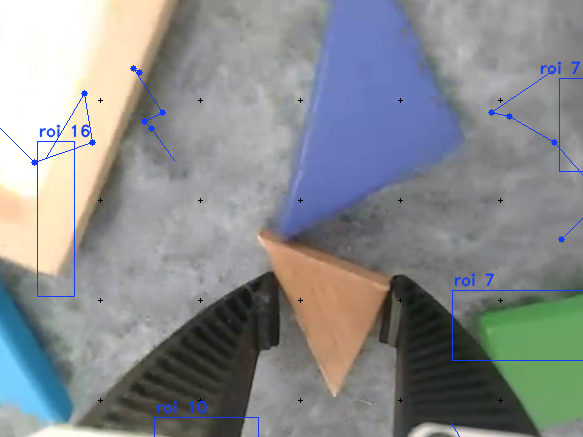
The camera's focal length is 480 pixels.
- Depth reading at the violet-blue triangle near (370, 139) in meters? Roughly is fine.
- 0.11 m
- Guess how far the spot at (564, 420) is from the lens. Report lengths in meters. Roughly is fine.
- 0.14 m
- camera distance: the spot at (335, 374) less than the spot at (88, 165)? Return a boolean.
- False
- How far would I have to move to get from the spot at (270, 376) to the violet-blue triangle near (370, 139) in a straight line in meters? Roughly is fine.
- 0.08 m
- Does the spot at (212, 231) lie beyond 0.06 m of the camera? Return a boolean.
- True
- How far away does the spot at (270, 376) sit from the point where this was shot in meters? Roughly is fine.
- 0.14 m
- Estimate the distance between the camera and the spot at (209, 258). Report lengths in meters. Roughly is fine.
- 0.13 m
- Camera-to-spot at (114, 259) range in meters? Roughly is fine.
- 0.13 m
